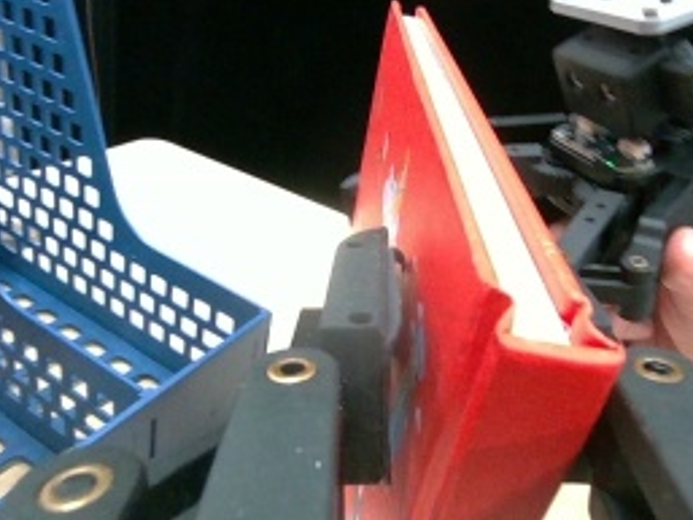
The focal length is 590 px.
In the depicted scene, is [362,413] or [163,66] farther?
[163,66]

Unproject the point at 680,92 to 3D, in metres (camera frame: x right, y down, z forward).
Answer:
(0.125, -0.063, 0.208)

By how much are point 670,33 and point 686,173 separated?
5.6cm

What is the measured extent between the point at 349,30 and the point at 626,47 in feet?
3.983

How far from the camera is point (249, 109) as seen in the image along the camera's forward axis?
1579 mm

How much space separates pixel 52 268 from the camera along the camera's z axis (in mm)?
418

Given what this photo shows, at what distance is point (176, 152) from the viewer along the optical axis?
2.268ft

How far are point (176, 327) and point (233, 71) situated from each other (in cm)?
131.7

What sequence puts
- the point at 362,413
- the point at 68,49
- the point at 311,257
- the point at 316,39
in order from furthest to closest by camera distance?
1. the point at 316,39
2. the point at 311,257
3. the point at 68,49
4. the point at 362,413

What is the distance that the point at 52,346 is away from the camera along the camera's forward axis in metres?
0.282

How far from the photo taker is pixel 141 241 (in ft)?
1.176

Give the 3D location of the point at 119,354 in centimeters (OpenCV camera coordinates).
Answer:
(-14.7, 6.1, 39.5)

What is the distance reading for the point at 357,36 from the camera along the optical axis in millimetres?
1340

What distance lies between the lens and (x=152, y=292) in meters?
0.370

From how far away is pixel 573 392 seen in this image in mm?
60

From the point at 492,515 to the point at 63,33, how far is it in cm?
34.8

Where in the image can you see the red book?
[448,268]

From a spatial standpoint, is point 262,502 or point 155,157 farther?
point 155,157
